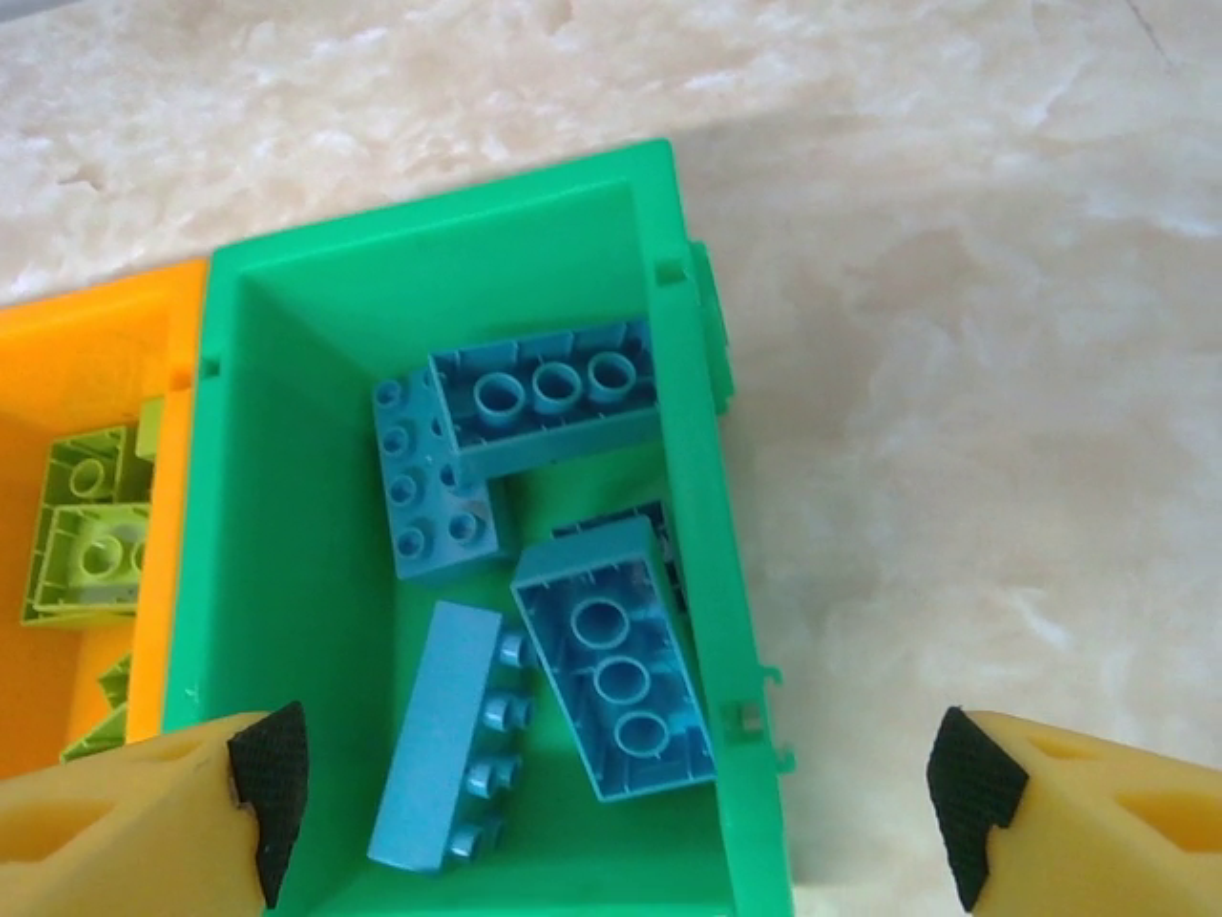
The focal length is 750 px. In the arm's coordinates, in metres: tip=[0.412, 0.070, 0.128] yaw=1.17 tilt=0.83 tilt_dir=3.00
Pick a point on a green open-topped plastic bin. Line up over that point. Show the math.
Green open-topped plastic bin: pixel (294, 610)
Spot straight below the gripper: (717, 743)
Error right in the image ≈ -0.098 m
Error up in the image ≈ 0.031 m
Image right, in the arm's axes = (cos(yaw), sin(yaw)) = (cos(1.17), sin(1.17)) = (0.390, 0.921)
Image up, in the arm's axes = (-sin(yaw), cos(yaw)) = (-0.921, 0.390)
Move = error right × image right + error up × image up = -0.098 × (0.390, 0.921) + 0.031 × (-0.921, 0.390) = (-0.067, -0.078) m
Target = tip + move = (0.412, 0.070) + (-0.067, -0.078) = (0.345, -0.008) m
Length of the move = √((-0.067)² + (-0.078)²) = 0.103 m
Lined up before moving (within 0.02 m)? 0.103 ≥ 0.02, so no
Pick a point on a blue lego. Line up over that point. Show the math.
Blue lego: pixel (527, 402)
Spot straight below the gripper: (717, 743)
Error right in the image ≈ -0.045 m
Error up in the image ≈ 0.088 m
Image right, in the arm's axes = (cos(yaw), sin(yaw)) = (cos(1.17), sin(1.17)) = (0.390, 0.921)
Image up, in the arm's axes = (-sin(yaw), cos(yaw)) = (-0.921, 0.390)
Move = error right × image right + error up × image up = -0.045 × (0.390, 0.921) + 0.088 × (-0.921, 0.390) = (-0.099, -0.007) m
Target = tip + move = (0.412, 0.070) + (-0.099, -0.007) = (0.313, 0.063) m
Length of the move = √((-0.099)² + (-0.007)²) = 0.099 m
Lined up before moving (within 0.02 m)? 0.099 ≥ 0.02, so no
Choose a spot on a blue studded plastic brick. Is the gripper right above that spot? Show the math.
Blue studded plastic brick: pixel (455, 765)
Spot straight below the gripper: (717, 743)
Error right in the image ≈ -0.062 m
Error up in the image ≈ -0.005 m
Image right, in the arm's axes = (cos(yaw), sin(yaw)) = (cos(1.17), sin(1.17)) = (0.390, 0.921)
Image up, in the arm's axes = (-sin(yaw), cos(yaw)) = (-0.921, 0.390)
Move = error right × image right + error up × image up = -0.062 × (0.390, 0.921) + (-0.005) × (-0.921, 0.390) = (-0.020, -0.059) m
Target = tip + move = (0.412, 0.070) + (-0.020, -0.059) = (0.392, 0.011) m
Length of the move = √((-0.020)² + (-0.059)²) = 0.062 m
Lined up (within 0.02 m)? 0.062 ≥ 0.02, so no
